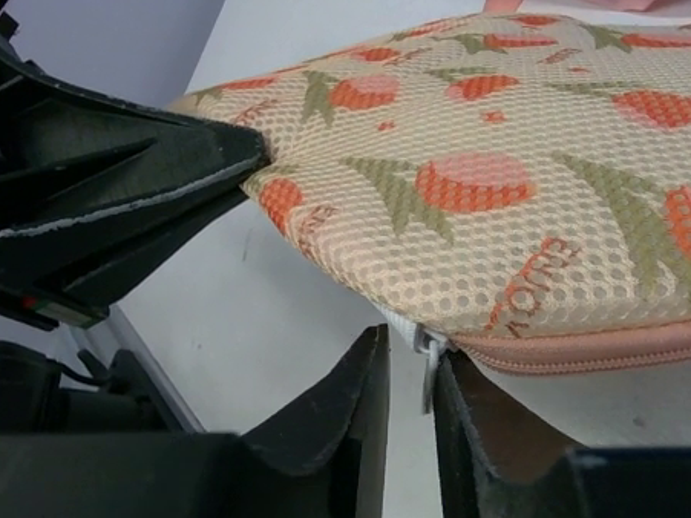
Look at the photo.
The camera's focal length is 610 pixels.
(1) Taking depth into account, what's the distance between the spot at pixel x=130, y=127 and the spot at pixel x=527, y=322, in centimeters?
Solution: 13.9
(2) Measure how far the spot at pixel x=451, y=236 and the spot at pixel x=474, y=351 are from each other. Give it in centimeters.
Solution: 2.5
(3) What's the depth to the spot at pixel x=474, y=351, in centimeters?
Solution: 12.0
